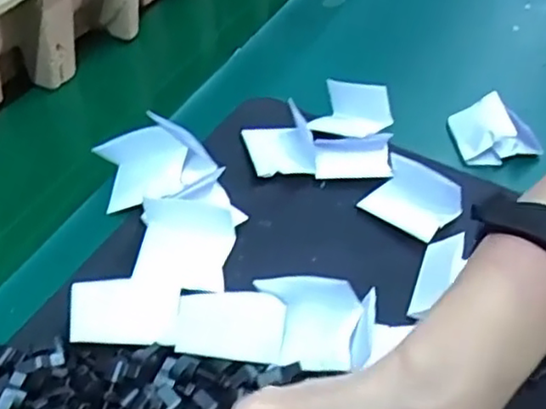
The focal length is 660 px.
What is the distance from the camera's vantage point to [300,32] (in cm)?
66.3

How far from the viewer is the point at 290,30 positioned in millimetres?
659

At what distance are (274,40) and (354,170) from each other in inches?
8.48

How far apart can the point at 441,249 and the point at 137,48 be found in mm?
373

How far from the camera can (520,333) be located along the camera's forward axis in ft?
0.892

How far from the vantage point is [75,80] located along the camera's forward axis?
1.932 feet

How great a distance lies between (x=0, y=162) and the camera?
0.544 meters

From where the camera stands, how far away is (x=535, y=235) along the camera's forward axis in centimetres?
29.2

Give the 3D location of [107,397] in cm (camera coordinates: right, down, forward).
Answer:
(-8.7, 10.1, 34.2)

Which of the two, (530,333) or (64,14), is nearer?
(530,333)

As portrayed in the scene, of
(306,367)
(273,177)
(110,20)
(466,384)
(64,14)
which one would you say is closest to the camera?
(466,384)

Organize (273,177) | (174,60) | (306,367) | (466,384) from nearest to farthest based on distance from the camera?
(466,384), (306,367), (273,177), (174,60)

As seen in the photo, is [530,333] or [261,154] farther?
[261,154]

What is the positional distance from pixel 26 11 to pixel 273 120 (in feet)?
0.680

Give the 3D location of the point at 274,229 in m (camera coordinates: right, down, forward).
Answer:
(0.001, 0.017, 0.454)

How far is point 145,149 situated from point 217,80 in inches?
8.26

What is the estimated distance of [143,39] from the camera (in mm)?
693

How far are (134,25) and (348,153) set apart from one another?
259 millimetres

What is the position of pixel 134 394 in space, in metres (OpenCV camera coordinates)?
(-0.074, 0.102, 0.351)

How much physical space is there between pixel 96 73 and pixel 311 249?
0.955ft

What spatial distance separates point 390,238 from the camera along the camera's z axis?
460 millimetres

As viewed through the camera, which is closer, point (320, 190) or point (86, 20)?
point (320, 190)

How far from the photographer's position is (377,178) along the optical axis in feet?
1.615
